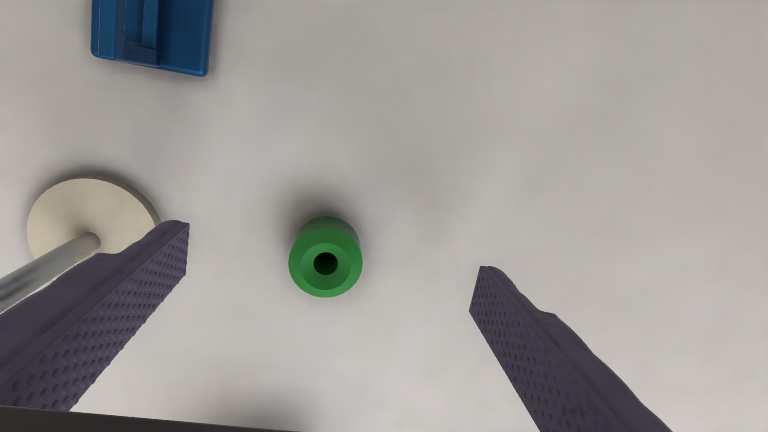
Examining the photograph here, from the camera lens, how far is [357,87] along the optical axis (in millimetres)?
224

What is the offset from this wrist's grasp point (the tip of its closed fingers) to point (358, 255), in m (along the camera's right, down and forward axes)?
(0.009, -0.005, 0.017)

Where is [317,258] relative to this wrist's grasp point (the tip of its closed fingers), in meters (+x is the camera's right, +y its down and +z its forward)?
(-0.014, -0.002, 0.034)

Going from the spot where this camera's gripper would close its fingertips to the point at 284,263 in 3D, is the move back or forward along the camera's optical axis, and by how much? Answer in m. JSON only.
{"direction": "forward", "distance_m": 0.038}

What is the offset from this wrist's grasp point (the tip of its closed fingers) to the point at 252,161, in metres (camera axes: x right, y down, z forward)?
(-0.045, -0.051, 0.023)

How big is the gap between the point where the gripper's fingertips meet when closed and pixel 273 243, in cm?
5.2

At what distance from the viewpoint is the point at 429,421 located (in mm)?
279

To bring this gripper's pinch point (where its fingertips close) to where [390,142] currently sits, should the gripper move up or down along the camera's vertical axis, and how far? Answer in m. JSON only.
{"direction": "up", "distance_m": 0.062}

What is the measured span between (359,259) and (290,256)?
0.033 meters

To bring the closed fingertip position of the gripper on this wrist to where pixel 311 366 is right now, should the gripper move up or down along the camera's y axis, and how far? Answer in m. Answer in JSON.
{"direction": "down", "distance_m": 0.062}

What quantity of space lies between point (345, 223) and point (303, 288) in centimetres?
4.0

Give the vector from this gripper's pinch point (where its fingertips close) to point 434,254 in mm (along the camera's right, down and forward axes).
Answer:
(49, -3, 45)

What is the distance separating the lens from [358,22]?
21.7 cm

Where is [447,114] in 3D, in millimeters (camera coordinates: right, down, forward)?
(32, -52, 232)

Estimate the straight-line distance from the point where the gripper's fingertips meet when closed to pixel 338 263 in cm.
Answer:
1.8

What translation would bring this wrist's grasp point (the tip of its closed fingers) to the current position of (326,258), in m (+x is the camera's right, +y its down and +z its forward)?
(-0.010, -0.001, 0.038)

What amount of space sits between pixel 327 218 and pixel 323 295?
3.9 centimetres

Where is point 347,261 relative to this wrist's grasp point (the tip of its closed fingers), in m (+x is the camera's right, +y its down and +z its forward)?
(0.003, -0.002, 0.015)

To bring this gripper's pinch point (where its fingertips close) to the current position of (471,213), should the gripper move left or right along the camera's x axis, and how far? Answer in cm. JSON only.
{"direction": "right", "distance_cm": 6.8}

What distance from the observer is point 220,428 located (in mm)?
70
